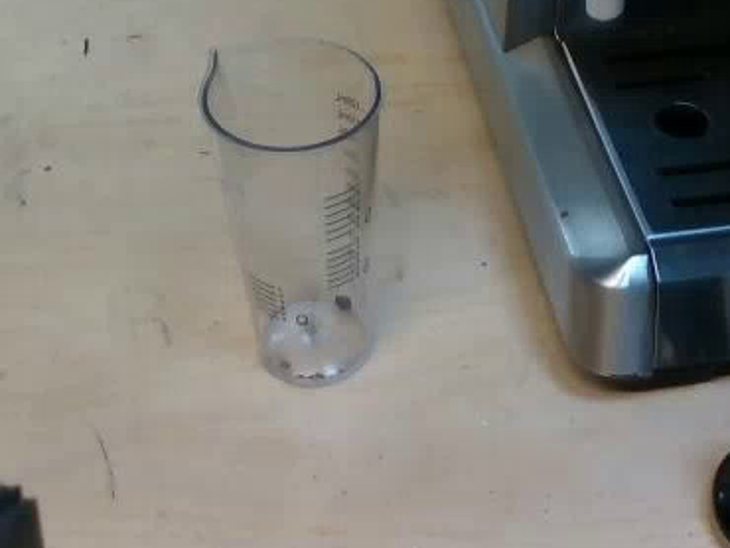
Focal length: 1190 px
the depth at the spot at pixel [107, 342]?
0.425 m.
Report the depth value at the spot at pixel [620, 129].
0.412 m.
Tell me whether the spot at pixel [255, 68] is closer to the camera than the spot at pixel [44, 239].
Yes.
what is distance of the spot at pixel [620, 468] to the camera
0.384 m.
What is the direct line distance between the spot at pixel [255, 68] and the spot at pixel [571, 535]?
0.174 m.
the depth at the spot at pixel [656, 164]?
0.400 m.
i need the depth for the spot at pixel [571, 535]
0.368 m.
